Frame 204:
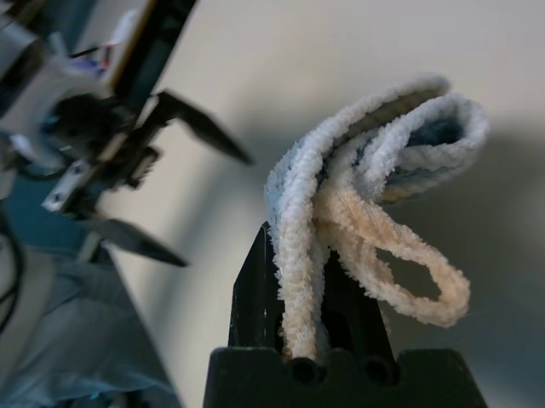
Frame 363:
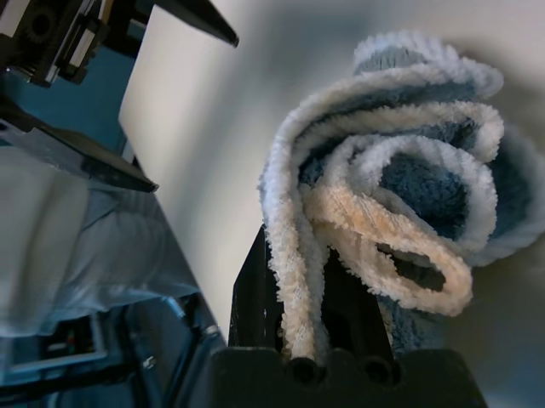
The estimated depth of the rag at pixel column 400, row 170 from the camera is 4 inches.
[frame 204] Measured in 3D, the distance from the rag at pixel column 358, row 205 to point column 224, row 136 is 5 inches.
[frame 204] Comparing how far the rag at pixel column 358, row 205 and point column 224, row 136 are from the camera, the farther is point column 224, row 136.
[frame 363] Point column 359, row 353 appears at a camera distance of 3 inches.
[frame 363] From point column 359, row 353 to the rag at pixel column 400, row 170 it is 2 inches.
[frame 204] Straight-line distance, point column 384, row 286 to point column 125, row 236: 6 inches.
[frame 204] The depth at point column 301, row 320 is 3 inches.
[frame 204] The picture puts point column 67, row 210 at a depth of 8 inches.
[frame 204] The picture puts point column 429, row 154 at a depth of 4 inches.
